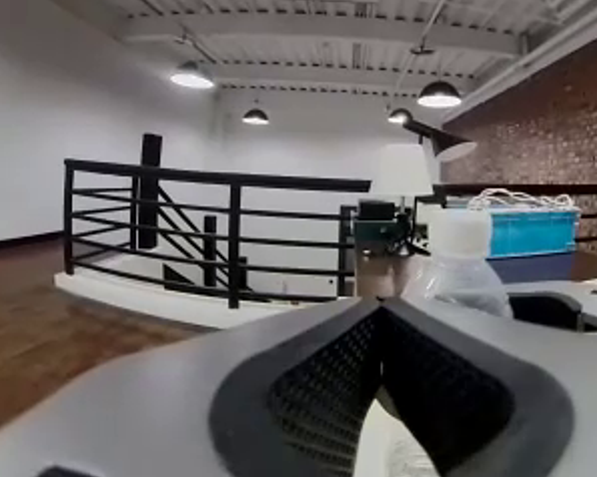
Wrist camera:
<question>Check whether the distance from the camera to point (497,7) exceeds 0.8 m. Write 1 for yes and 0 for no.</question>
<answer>1</answer>
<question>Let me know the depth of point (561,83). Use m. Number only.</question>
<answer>1.98</answer>
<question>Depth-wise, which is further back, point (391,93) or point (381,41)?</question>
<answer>point (391,93)</answer>
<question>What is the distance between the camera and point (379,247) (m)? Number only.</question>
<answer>1.06</answer>
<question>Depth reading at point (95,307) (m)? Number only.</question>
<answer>2.17</answer>
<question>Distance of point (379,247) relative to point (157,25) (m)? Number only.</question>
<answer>3.82</answer>
